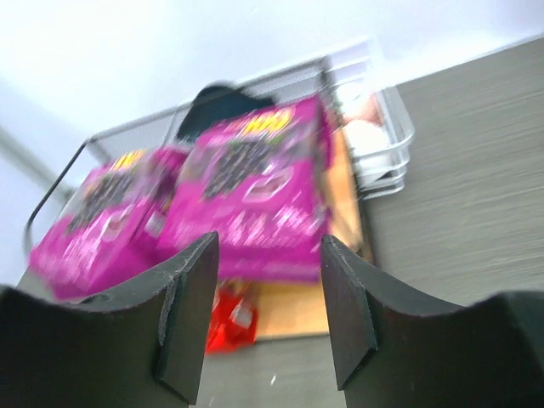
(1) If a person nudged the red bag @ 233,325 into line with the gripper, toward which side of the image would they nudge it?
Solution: right
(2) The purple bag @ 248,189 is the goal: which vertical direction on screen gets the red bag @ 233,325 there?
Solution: up
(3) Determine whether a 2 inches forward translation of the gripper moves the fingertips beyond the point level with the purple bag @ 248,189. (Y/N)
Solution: N.
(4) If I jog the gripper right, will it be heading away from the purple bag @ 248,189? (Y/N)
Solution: Y.
